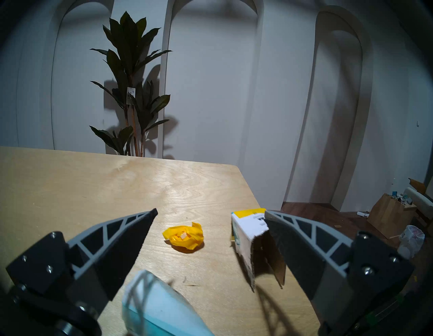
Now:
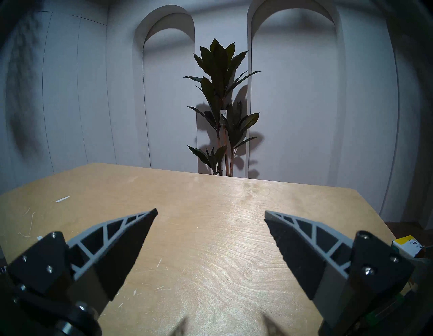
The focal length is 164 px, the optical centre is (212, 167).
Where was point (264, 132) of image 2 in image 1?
[178, 117]
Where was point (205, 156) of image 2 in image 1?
[111, 138]
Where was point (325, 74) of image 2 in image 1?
[240, 64]
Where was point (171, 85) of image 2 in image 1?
[80, 59]
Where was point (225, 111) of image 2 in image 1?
[133, 89]
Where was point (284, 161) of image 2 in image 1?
[198, 146]
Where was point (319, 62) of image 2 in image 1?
[235, 52]
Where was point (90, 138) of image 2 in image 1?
out of view
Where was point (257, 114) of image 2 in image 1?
[168, 96]
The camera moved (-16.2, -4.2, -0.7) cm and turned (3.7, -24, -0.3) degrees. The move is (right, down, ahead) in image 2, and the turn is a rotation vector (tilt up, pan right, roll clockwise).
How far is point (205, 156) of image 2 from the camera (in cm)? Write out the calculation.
Same point in image 1: (111, 138)
Lens distortion: too large to triangulate
Depth ≈ 139.1 cm
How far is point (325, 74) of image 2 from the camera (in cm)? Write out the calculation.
Same point in image 1: (240, 64)
Lens distortion: too large to triangulate
Depth ≈ 127.0 cm
